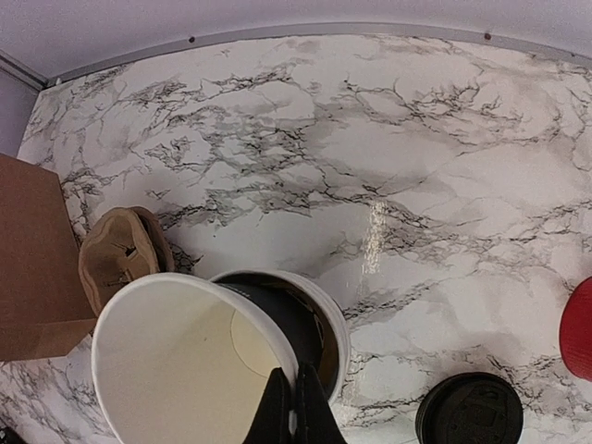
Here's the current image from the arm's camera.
### Need depth of the surface at 155,302 from the camera. Reply in plain English.
It's 11.8 cm away.

### Which one is more distant from the lens: the surface at 34,102 or the surface at 496,298? Reply in plain English.
That's the surface at 34,102.

### Camera distance of the surface at 328,198? Reply in plain English.
The depth is 29.8 cm.

### So how far away from us is the surface at 107,404 in this picture? Reply in plain English.
Maybe 10.0 cm.

